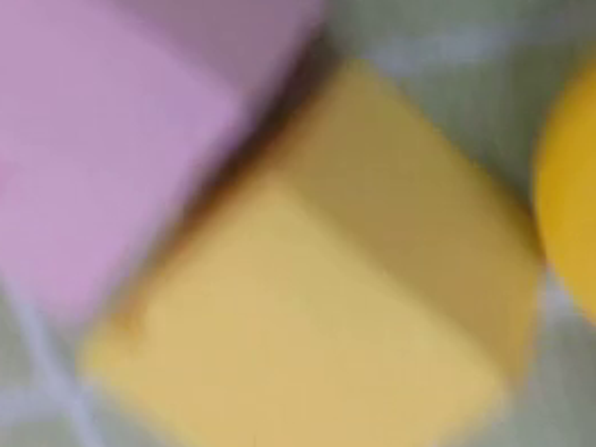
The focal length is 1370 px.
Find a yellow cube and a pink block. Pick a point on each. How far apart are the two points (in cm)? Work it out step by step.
Yellow cube: at (334, 325), depth: about 15.2 cm
Pink block: at (87, 37), depth: about 13.6 cm
Offset in the image plane: about 3.8 cm
Depth offset = 15.2 - 13.6 = 1.6 cm
Straight-line distance = sqrt(offset in the image plane^2 + depth offset^2) = sqrt(3.8^2 + 1.6^2) = 4.1 cm
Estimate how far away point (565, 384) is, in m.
0.198
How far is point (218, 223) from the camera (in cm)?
14.9
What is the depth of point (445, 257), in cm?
16.0
